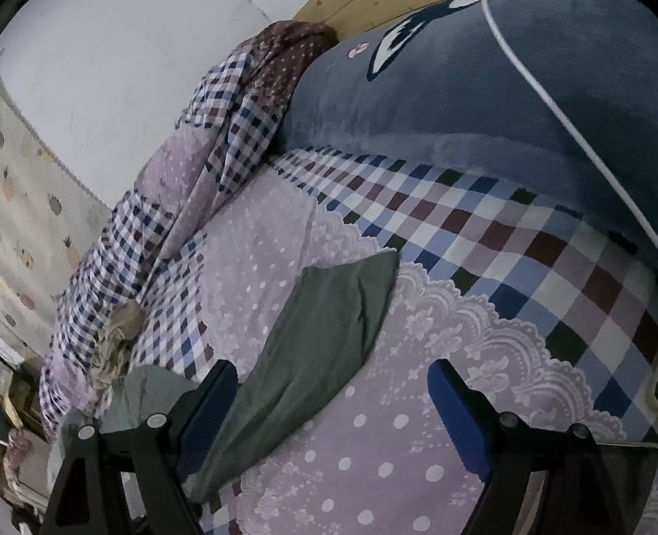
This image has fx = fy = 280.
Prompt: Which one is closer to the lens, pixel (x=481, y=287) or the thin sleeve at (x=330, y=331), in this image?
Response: Pixel (x=481, y=287).

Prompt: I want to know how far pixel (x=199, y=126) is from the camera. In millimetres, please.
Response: 607 millimetres.

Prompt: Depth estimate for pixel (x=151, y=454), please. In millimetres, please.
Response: 51 millimetres.

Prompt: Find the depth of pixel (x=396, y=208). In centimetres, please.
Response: 30.9 centimetres.

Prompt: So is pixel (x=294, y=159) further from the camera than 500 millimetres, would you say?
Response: Yes.

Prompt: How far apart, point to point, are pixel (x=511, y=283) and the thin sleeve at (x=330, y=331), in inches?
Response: 6.2 inches.

